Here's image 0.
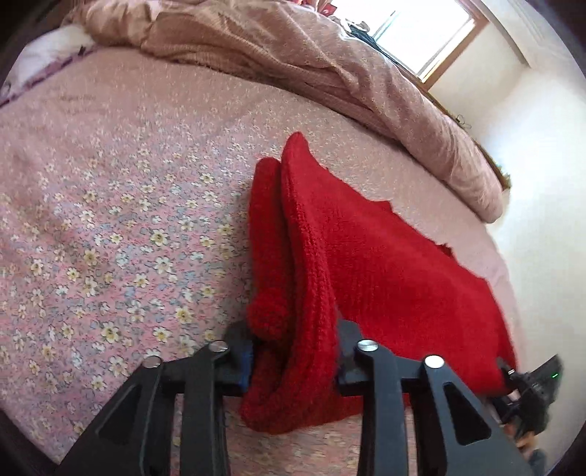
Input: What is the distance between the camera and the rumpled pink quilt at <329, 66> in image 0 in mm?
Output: 322 mm
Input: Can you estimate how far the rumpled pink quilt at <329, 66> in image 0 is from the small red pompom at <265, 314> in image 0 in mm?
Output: 443 mm
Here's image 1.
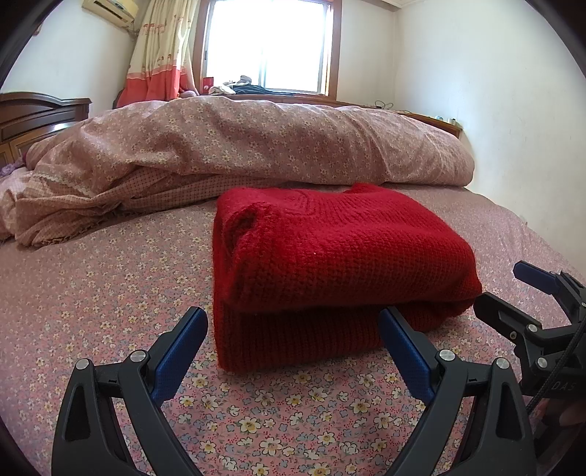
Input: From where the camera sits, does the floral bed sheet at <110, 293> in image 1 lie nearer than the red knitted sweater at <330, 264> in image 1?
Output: Nope
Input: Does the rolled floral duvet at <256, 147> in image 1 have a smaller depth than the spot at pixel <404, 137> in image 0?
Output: Yep
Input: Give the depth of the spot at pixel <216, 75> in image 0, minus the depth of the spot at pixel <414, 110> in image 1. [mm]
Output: -1528 mm
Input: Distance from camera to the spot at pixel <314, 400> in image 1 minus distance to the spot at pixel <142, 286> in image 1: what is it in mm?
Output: -69 mm
